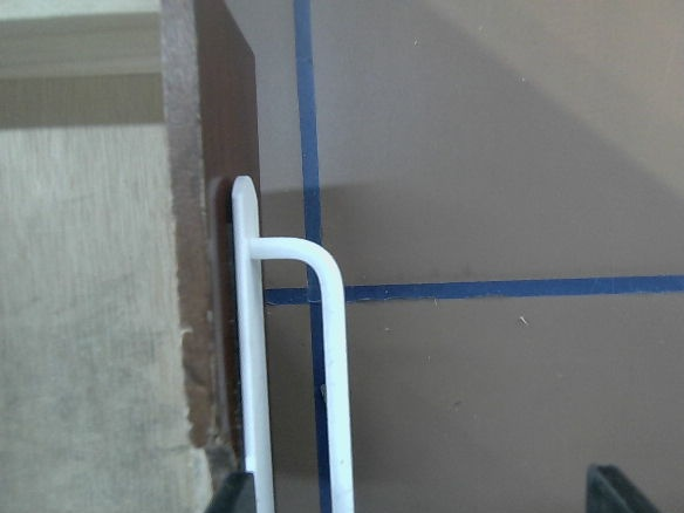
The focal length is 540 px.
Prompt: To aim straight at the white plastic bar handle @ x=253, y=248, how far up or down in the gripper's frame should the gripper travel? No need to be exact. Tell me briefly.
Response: Around 67 millimetres up, I think.

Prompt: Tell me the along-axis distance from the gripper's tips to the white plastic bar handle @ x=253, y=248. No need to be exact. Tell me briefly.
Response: Estimated 23 millimetres.

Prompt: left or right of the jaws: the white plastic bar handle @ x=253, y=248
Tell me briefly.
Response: Left, that's it.

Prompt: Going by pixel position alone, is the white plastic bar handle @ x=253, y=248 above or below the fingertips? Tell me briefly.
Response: The white plastic bar handle @ x=253, y=248 appears above the fingertips in the 2D image.

